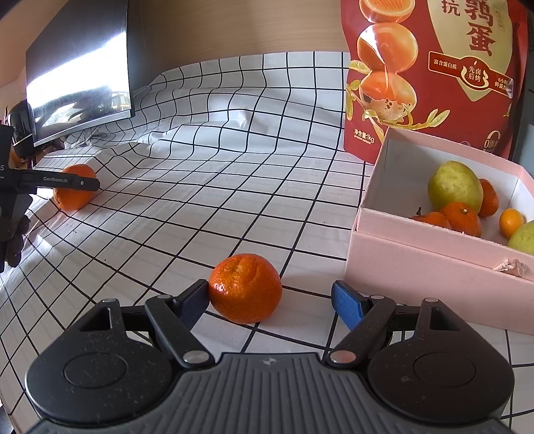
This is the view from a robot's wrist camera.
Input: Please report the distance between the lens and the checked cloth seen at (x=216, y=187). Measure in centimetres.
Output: Estimated at 30.5 cm.
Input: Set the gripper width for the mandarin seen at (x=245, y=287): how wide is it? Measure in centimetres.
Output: I'd say 4.0 cm.
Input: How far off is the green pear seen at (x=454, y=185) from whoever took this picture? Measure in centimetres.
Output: Close to 18.2 cm.
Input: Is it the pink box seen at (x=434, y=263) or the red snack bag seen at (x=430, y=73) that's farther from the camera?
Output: The red snack bag lies farther out.
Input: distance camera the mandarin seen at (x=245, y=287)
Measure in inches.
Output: It's roughly 4.8 in from the lens.
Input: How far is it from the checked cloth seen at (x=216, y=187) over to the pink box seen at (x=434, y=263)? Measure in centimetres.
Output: Looks like 25.4 cm.
